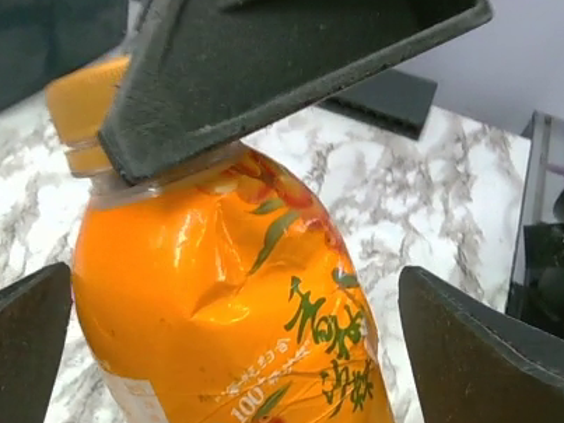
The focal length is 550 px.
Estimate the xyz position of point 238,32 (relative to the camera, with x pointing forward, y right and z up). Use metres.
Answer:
(0.106, -0.008, 0.034)

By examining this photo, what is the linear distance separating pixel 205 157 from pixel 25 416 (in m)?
0.069

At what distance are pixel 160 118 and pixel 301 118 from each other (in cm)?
53.3

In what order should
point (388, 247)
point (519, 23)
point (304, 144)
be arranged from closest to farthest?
1. point (388, 247)
2. point (304, 144)
3. point (519, 23)

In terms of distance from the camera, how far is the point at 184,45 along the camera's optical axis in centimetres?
10.2

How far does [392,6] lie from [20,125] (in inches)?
20.02

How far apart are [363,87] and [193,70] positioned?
0.570m

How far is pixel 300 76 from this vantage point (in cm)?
11.0

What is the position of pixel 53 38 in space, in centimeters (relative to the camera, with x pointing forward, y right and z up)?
(55.5, -23.6, 17.9)

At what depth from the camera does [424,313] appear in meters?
0.128

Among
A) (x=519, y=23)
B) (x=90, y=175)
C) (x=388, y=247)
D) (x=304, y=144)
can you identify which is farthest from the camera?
(x=519, y=23)

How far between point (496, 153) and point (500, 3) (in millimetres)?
169

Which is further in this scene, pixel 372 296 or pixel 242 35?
pixel 372 296

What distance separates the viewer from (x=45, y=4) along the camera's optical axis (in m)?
0.521

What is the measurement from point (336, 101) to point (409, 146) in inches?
3.84

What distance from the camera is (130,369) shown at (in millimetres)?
112

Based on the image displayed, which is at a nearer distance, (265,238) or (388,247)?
(265,238)

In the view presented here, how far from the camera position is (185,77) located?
10.2 centimetres

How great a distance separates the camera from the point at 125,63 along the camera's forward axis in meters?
0.105

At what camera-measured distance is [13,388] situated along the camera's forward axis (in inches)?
4.41

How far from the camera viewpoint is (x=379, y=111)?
0.623m

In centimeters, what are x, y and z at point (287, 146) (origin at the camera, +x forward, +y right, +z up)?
(58.3, 0.6, 6.9)

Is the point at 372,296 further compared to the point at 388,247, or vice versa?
the point at 388,247
